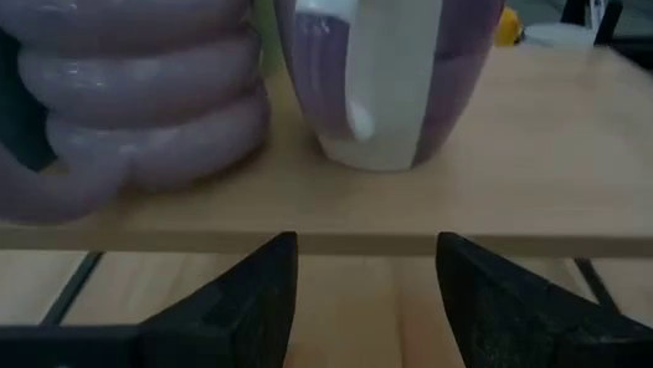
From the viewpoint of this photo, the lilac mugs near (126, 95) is 12.3 centimetres away.
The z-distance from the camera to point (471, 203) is 15.1 centimetres.
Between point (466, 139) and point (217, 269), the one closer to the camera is point (466, 139).
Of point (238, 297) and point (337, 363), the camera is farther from point (337, 363).
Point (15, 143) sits 14.9 centimetres from the camera.
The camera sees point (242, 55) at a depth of 14.0 centimetres.
